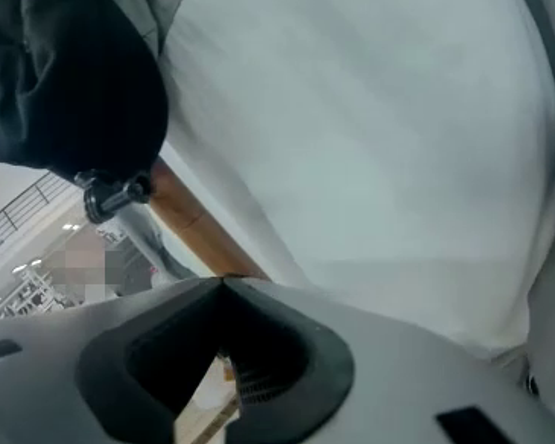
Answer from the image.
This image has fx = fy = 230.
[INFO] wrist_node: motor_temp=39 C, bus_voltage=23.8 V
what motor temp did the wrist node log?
39 C
How much deeper does point <420, 230> sit in the image than point <91, 169> (metres)?
Approx. 0.028 metres.
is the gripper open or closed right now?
It looks closed, with the tips meeting.
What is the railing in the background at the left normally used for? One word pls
Safety
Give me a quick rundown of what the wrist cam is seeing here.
A big pale, white-grey surface that looks like fabric fills most of the upper right, with something dark and rounded at the upper left and a brown bar running down between them. The grey and black gripper takes up the bottom of the frame. Behind it on the left there's a bright indoor space with a railing and a pixelated patch.
Does point <388, 181> or point <393, 303> sit farther from the camera?
Point <393, 303>.
Which object lies further away from the lens, point <391, 17> or point <370, 120>?
Point <370, 120>.
Which of these two is further from the camera: point <412, 285>, the point seen at <377, 79>?
Point <412, 285>.
